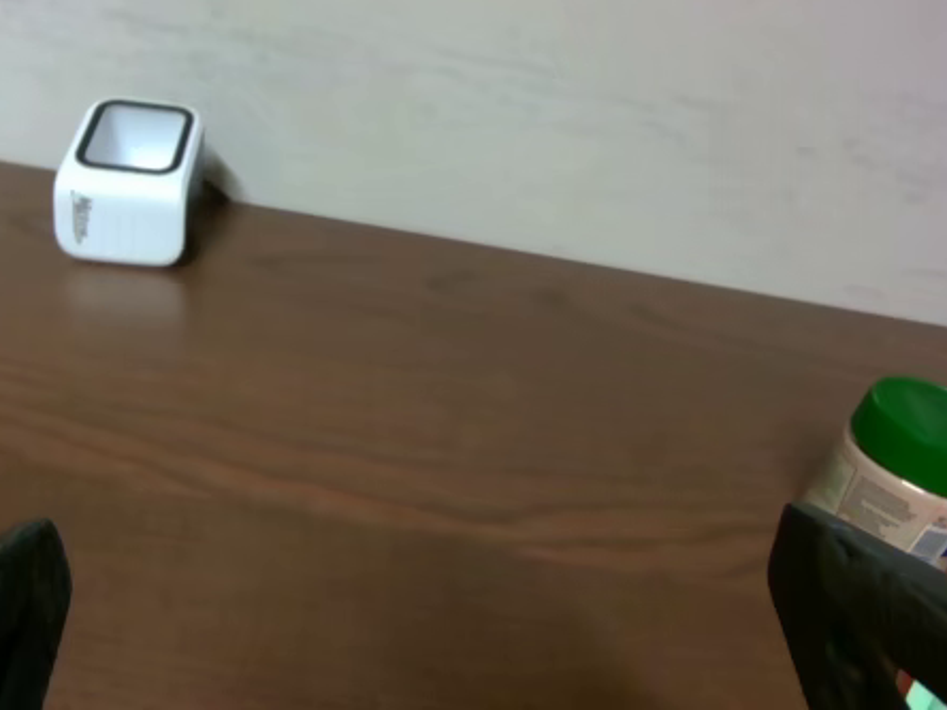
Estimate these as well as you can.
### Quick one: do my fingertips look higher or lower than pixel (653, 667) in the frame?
higher

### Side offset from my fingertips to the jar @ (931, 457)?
right 22.7 cm

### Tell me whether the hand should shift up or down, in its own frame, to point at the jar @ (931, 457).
down

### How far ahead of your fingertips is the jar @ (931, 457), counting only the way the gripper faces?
17.9 cm

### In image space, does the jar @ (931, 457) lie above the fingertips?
yes

